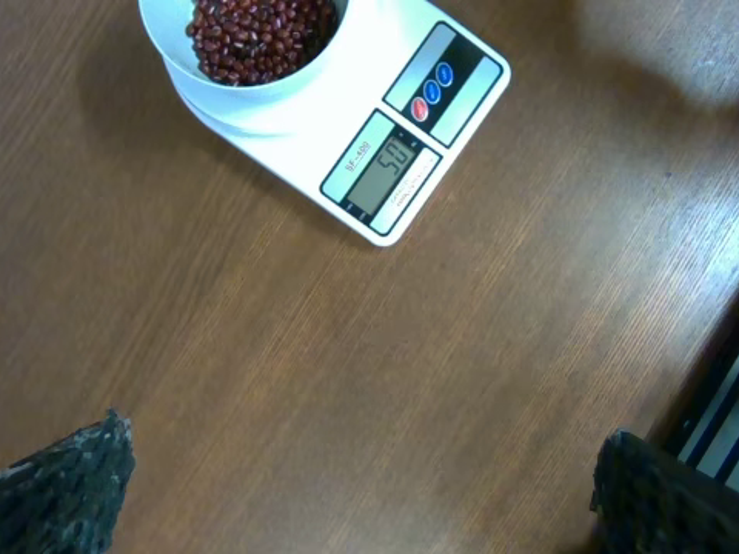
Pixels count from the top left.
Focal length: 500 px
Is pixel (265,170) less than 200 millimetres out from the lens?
no
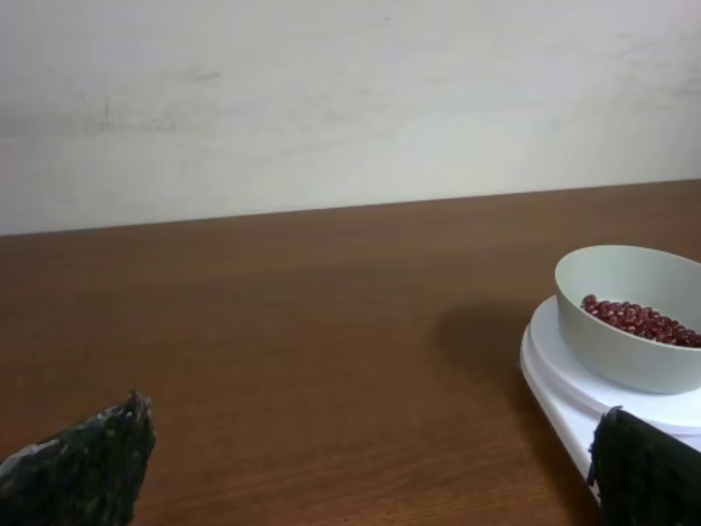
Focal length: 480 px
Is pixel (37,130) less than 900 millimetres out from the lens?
yes
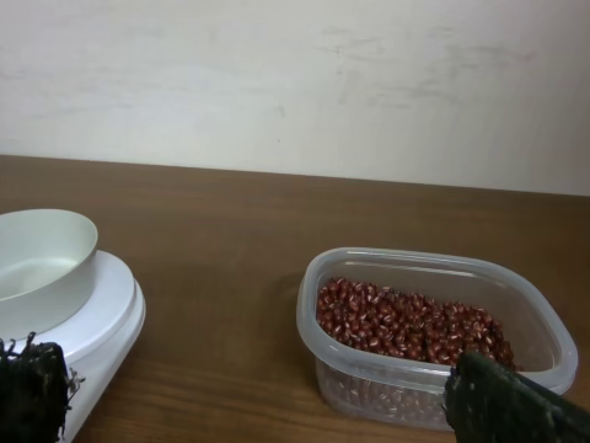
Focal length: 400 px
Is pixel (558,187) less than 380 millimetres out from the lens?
no
